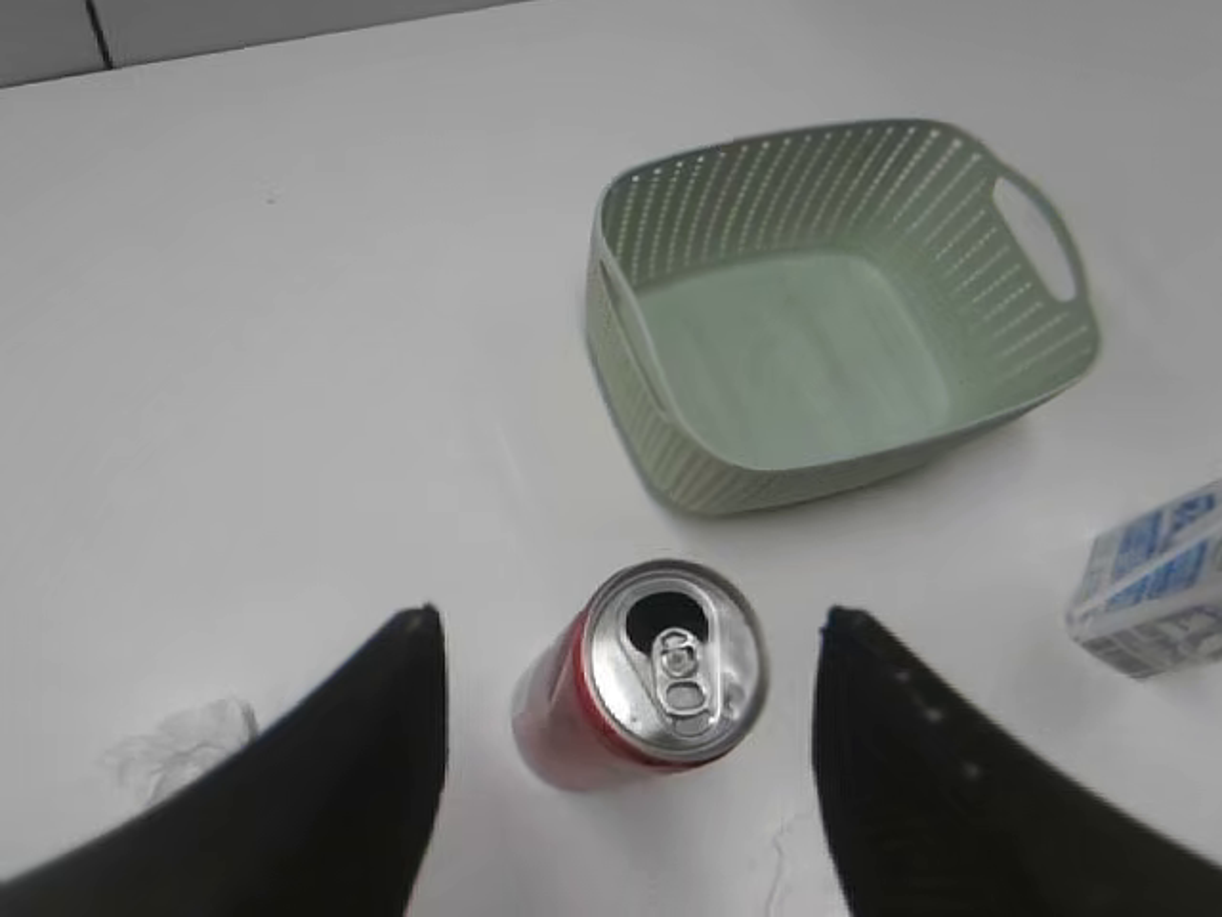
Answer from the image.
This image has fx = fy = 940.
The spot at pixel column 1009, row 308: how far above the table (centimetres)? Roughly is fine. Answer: 6 cm
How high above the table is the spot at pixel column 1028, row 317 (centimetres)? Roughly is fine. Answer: 6 cm
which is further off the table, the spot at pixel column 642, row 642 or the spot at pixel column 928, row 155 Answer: the spot at pixel column 642, row 642
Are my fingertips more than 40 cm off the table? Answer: no
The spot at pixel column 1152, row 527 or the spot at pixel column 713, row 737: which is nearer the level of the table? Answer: the spot at pixel column 1152, row 527
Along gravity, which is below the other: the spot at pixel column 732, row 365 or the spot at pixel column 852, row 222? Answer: the spot at pixel column 732, row 365
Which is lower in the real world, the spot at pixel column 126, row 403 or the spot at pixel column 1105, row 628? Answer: the spot at pixel column 126, row 403
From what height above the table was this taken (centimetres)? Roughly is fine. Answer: 39 cm
